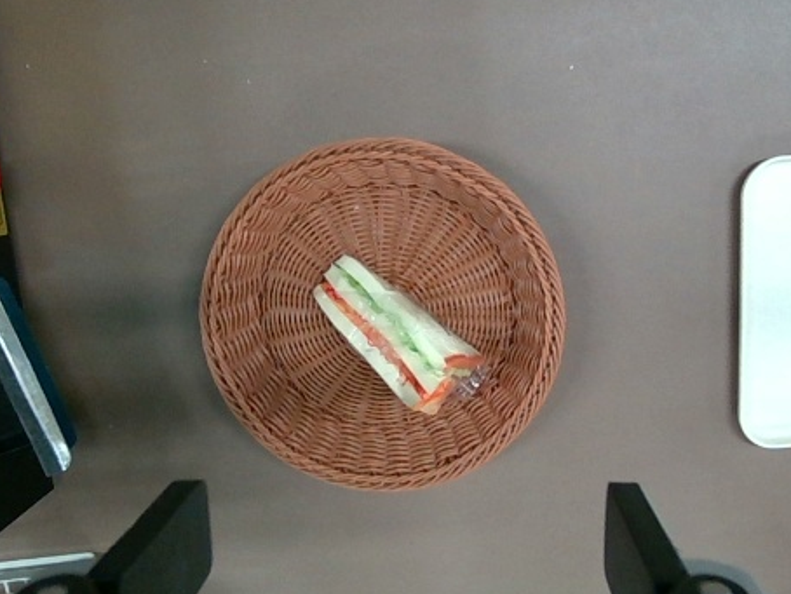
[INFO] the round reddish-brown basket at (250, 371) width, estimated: 292 mm
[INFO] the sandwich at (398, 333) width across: 57 mm
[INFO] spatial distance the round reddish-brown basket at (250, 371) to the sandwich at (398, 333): 153 mm
